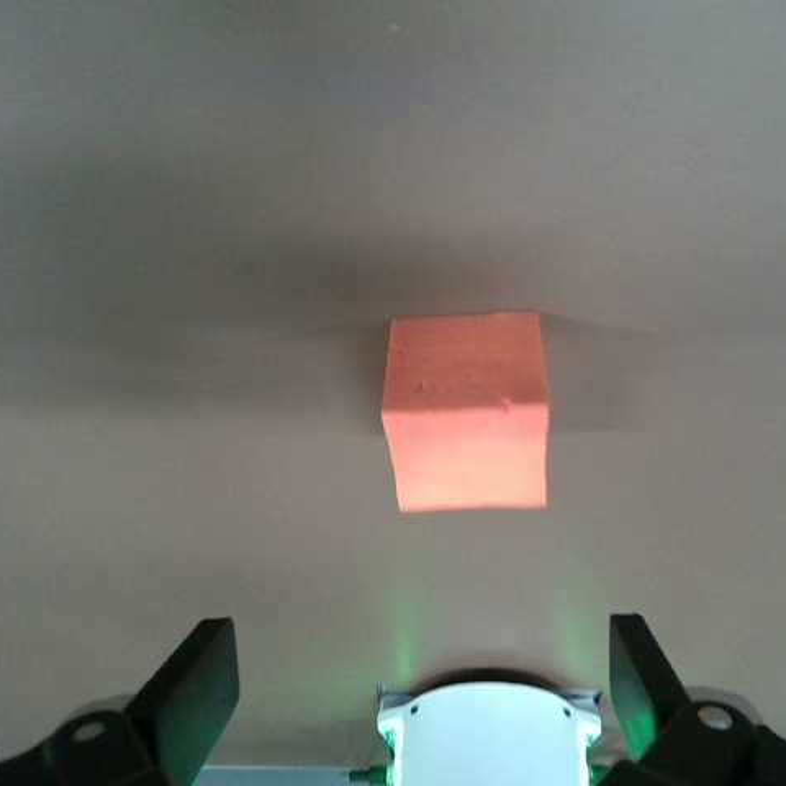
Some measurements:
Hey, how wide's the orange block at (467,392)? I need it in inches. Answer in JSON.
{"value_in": 2.4}
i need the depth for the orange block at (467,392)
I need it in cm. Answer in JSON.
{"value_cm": 23.6}
